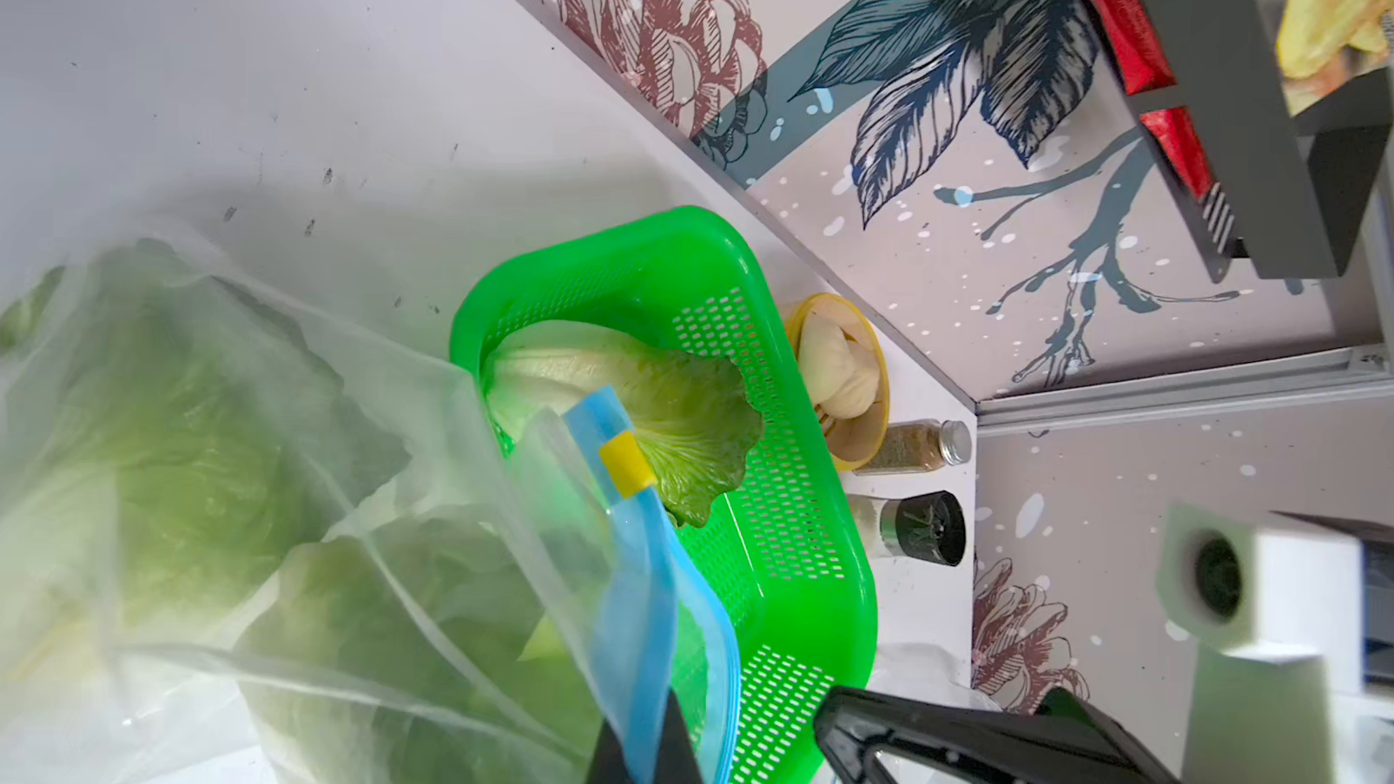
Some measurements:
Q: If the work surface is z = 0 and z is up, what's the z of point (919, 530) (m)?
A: 0.115
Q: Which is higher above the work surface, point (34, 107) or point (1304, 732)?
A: point (1304, 732)
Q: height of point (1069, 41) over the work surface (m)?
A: 0.272
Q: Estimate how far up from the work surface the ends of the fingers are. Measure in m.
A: 0.297
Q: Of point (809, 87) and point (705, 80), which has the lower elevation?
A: point (705, 80)
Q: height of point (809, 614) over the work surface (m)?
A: 0.047
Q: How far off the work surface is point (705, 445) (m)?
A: 0.109
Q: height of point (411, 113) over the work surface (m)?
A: 0.000
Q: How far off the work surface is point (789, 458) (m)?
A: 0.071
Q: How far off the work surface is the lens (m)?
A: 0.379
